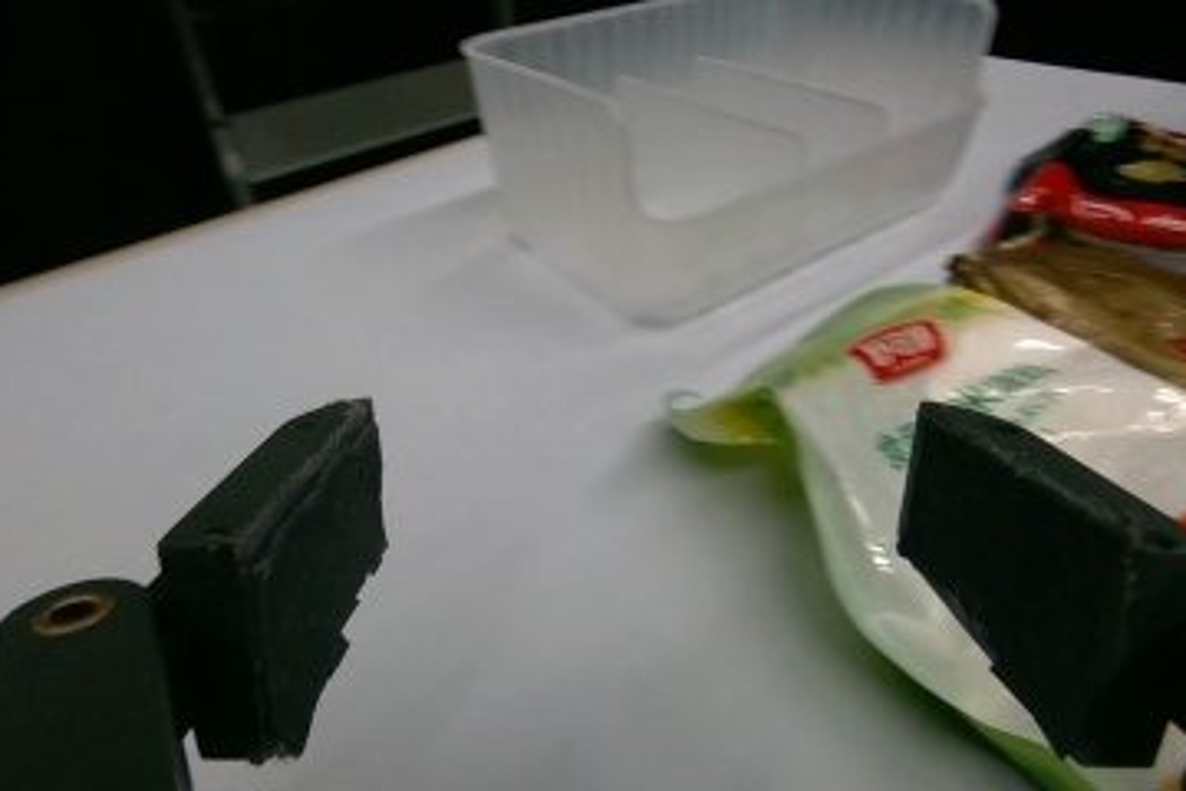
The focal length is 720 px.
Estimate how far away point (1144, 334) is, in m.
0.260
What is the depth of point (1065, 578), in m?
0.071
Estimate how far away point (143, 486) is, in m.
0.243
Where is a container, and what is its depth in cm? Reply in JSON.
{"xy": [723, 133], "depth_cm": 33.1}
